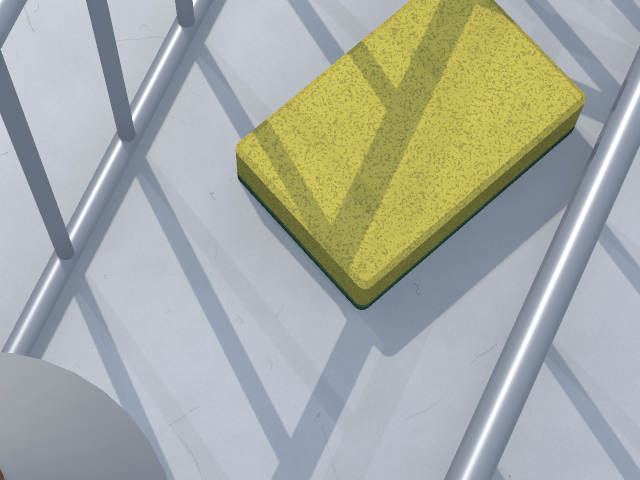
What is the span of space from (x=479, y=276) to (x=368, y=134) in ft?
0.21

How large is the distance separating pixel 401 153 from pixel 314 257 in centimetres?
4.9

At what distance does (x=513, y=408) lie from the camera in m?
0.47

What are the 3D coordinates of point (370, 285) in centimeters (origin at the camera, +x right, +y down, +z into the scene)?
(1.7, 1.5, 66.7)

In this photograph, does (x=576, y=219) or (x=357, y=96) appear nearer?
(x=576, y=219)

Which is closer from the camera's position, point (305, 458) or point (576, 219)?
point (576, 219)

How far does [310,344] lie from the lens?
0.69 meters

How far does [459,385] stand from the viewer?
0.69m

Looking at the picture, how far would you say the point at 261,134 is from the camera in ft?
2.23

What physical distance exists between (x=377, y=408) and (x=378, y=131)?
3.70 inches

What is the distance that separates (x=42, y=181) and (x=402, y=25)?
0.15 meters

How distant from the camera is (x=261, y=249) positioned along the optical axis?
70.1 cm

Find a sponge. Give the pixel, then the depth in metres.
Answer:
[407,140], 0.679 metres

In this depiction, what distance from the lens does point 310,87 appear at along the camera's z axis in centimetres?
68.4

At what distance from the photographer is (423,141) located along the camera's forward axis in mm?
679

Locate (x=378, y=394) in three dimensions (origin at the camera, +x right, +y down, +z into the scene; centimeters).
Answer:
(2.0, 5.3, 68.8)

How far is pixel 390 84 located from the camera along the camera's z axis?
2.246ft
